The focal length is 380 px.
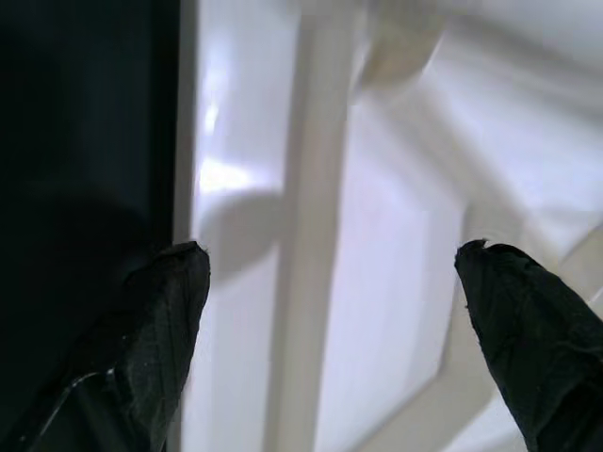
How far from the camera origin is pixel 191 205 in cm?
12.3

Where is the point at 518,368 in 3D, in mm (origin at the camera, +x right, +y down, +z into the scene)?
(42, 28, 75)

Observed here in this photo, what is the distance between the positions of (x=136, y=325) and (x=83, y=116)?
75 millimetres

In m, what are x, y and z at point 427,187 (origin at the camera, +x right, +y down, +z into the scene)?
(0.051, -0.014, 0.159)

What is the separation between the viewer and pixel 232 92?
123mm

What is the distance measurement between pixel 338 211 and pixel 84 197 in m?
0.087

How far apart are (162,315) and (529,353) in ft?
0.227

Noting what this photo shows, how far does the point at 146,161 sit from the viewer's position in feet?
0.403

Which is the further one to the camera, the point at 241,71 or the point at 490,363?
the point at 241,71

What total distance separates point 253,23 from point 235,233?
2.68 inches

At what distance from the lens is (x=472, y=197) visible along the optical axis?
0.573ft

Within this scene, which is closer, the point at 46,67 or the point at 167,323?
the point at 167,323

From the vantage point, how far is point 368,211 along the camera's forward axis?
0.155 metres

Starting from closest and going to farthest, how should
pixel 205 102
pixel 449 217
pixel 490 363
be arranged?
1. pixel 490 363
2. pixel 205 102
3. pixel 449 217

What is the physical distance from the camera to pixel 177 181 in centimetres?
12.6

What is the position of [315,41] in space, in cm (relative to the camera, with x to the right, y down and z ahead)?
(0.4, -6.2, 13.2)

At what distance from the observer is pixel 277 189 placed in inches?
5.40

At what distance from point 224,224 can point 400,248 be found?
8.0 cm

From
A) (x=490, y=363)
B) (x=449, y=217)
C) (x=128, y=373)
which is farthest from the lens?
(x=449, y=217)

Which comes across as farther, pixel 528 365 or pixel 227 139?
pixel 227 139

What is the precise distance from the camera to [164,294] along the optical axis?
75 mm

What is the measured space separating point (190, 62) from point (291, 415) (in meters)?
0.139

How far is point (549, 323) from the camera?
6.8 centimetres
